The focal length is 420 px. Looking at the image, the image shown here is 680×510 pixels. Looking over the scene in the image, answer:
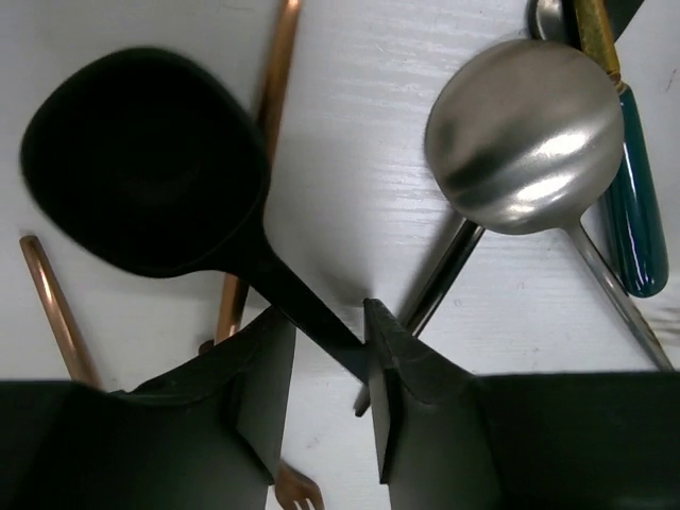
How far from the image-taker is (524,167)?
109mm

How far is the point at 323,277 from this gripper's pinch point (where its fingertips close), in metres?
0.012

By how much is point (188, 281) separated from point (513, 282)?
116mm

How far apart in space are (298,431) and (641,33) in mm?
195

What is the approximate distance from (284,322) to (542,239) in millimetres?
92

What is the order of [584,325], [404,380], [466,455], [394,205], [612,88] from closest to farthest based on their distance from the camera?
1. [466,455]
2. [404,380]
3. [612,88]
4. [394,205]
5. [584,325]

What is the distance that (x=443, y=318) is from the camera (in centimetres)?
16.1

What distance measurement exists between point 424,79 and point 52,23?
88 mm

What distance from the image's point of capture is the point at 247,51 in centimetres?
10.0

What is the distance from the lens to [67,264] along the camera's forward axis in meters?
0.131

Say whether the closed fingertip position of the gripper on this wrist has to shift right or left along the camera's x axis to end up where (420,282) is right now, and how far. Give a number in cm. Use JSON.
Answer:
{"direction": "right", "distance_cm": 3.3}

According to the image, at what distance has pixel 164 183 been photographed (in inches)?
3.99

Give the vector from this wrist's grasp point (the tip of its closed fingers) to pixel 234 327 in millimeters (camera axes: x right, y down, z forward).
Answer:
(-34, 8, 3)

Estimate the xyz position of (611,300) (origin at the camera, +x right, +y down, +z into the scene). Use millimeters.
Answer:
(102, 15, 157)

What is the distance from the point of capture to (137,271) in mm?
103

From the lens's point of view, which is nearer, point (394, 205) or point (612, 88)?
point (612, 88)

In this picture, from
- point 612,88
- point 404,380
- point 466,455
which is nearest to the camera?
point 466,455

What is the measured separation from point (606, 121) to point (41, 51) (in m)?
0.138

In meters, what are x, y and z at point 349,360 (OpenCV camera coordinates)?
(0.002, 0.035, 0.147)

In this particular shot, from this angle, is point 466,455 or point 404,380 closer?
point 466,455

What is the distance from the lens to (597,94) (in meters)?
0.102

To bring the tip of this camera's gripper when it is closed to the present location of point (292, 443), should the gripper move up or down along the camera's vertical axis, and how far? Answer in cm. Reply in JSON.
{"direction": "down", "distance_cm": 7.4}

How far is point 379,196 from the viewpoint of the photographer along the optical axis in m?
0.126

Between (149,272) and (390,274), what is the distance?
0.077m

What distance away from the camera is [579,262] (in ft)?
0.492

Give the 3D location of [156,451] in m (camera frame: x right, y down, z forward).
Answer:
(-0.021, 0.022, 0.047)

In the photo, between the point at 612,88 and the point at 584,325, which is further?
the point at 584,325
